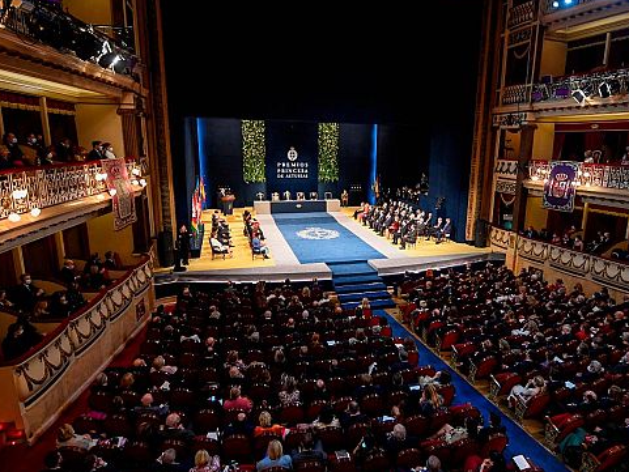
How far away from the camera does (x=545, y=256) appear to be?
18.5 m

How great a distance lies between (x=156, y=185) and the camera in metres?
18.7

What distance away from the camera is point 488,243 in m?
22.1

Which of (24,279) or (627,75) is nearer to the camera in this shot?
(24,279)

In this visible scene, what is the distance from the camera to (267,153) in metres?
31.0

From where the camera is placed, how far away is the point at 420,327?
13.7 meters

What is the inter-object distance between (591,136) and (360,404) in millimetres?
16949

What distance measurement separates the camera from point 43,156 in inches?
460

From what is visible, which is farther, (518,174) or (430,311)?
(518,174)

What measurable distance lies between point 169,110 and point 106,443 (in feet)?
47.0

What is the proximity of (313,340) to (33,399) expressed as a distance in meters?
5.50

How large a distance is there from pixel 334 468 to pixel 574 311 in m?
9.81

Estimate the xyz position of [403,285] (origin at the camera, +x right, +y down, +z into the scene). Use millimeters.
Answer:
(3293, 1823, 16846)

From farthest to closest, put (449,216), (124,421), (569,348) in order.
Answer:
1. (449,216)
2. (569,348)
3. (124,421)

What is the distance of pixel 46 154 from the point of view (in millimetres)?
11554

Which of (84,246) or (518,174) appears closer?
(84,246)

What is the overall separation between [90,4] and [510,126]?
16732 millimetres

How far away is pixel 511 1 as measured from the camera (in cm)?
2055

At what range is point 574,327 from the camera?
12.1m

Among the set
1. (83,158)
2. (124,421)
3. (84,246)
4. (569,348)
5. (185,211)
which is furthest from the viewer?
(185,211)

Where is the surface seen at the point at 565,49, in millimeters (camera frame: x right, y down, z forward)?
(11063, -8212, 19722)

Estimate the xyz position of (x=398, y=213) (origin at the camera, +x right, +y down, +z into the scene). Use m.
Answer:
(4.40, -1.14, 23.95)

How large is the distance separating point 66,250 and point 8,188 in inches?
234
